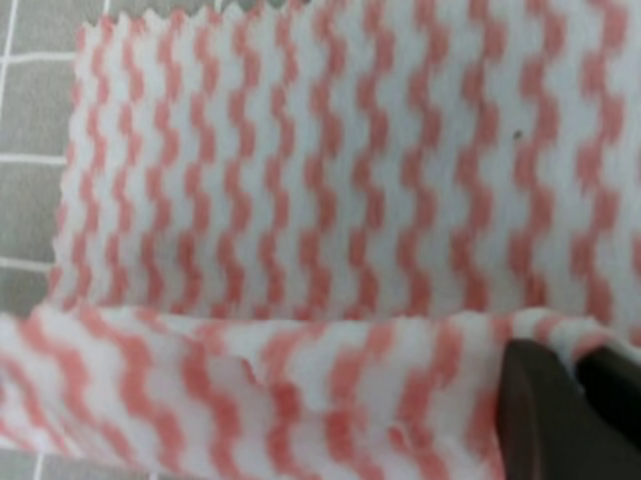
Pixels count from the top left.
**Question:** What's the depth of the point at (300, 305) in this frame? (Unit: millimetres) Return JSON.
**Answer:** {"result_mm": 177}

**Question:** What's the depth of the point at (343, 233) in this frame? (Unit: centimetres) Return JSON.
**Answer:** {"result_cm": 17.6}

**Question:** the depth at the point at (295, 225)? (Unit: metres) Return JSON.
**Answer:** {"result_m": 0.181}

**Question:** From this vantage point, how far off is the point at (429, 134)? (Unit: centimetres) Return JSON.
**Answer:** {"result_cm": 16.9}

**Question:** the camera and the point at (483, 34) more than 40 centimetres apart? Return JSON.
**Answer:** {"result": false}

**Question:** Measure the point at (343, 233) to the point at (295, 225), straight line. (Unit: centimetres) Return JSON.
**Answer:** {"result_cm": 1.5}

